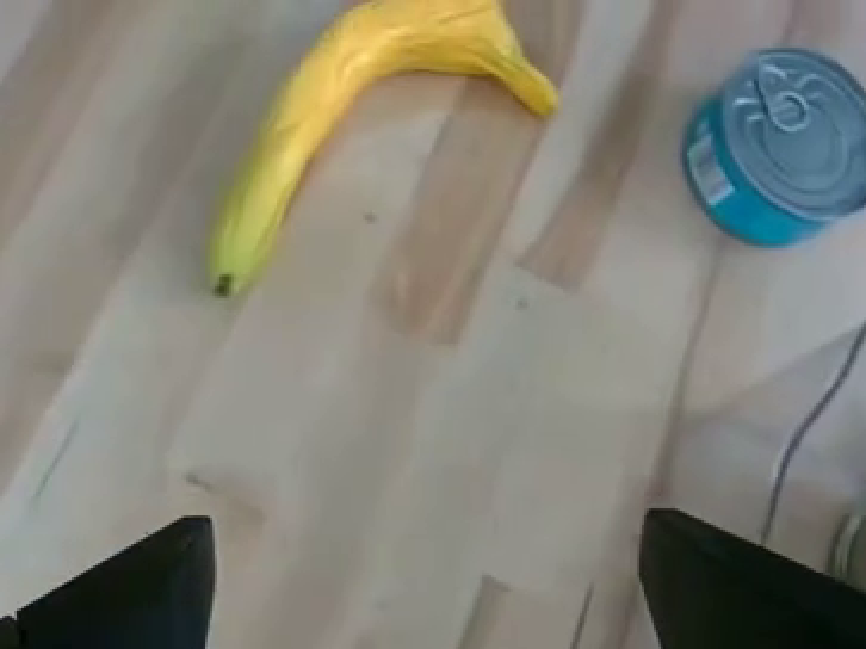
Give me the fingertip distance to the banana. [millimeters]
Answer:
Around 284 mm
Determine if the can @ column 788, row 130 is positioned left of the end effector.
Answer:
No
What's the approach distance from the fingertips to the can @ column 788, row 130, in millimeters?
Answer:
Around 275 mm
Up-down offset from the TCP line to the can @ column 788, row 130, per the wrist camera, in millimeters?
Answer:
Up: 59 mm
